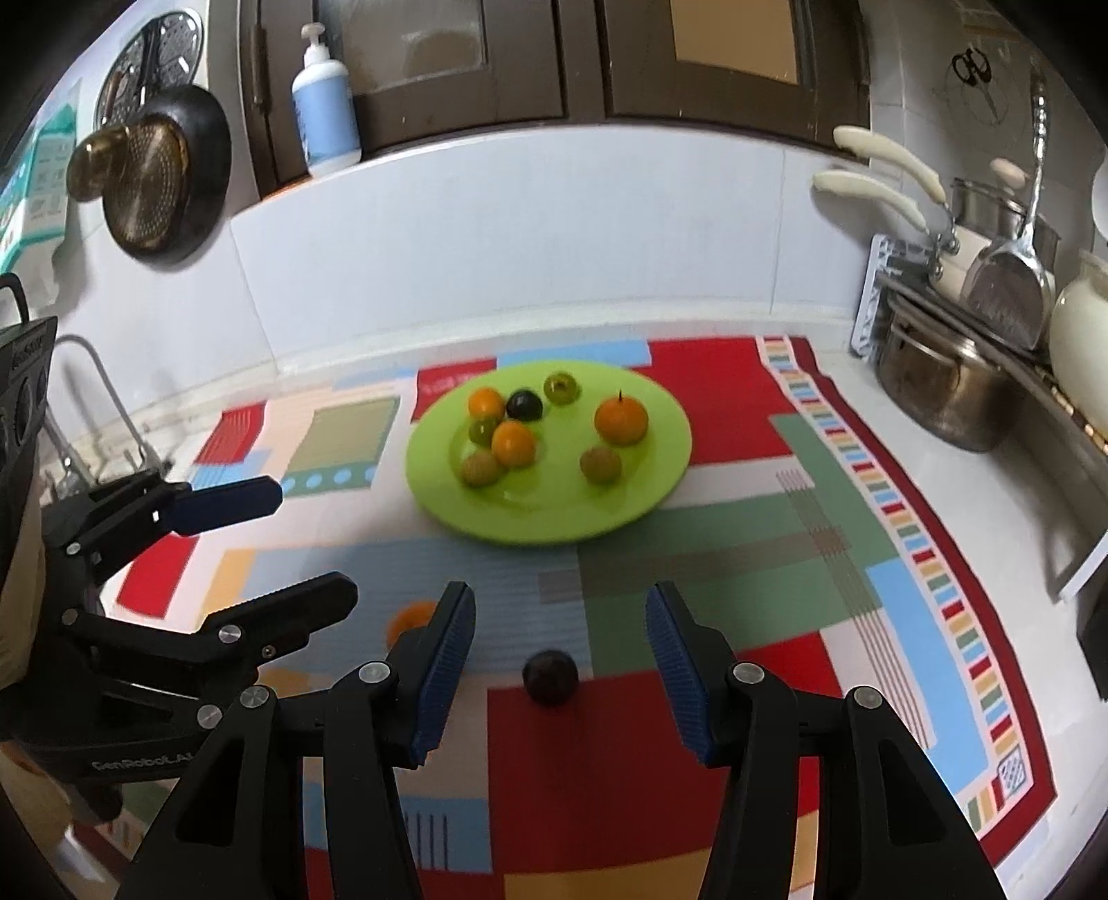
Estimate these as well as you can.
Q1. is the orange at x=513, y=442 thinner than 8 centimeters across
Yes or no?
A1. yes

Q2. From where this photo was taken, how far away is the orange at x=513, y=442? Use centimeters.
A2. 30.5 centimeters or so.

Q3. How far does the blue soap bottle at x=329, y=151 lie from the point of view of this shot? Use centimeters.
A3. Roughly 28.0 centimeters.

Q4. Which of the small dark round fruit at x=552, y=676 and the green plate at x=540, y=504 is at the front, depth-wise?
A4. The small dark round fruit is closest.

